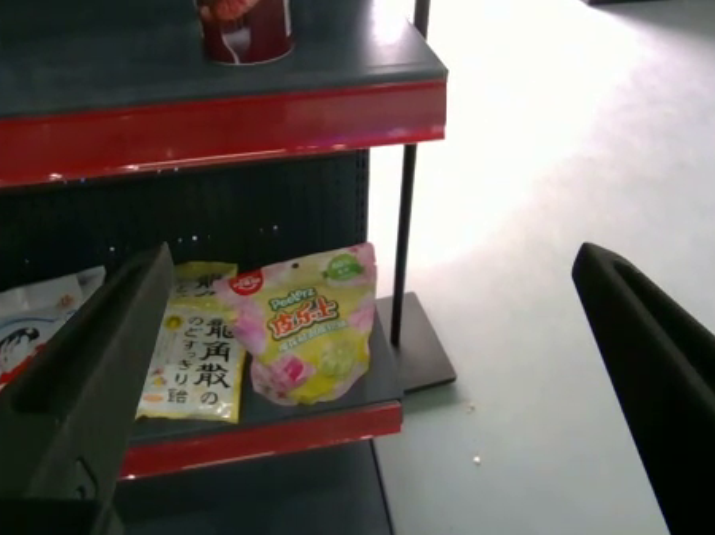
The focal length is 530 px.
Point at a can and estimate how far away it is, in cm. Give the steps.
Pixel: (245, 18)
Opposite edges: (200, 29), (291, 29)
Span in the image = 291 - 200 = 91 px
Physical span ≈ 6.3 cm
Distance from the camera = focal length × physical span / span in the image = 530 × 6.3 / 91 = 36.7 cm
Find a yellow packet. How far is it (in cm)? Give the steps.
Pixel: (302, 302)
Opposite edges: (245, 346), (374, 314)
Span in the image = √((374 - 245)² + (346 - 314)²) = 133 px
Physical span ≈ 15.5 cm
Distance from the camera = focal length × physical span / span in the image = 530 × 15.5 / 133 = 61.8 cm
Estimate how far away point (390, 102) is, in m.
0.362
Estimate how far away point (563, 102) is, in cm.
233.0
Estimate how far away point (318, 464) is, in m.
1.011
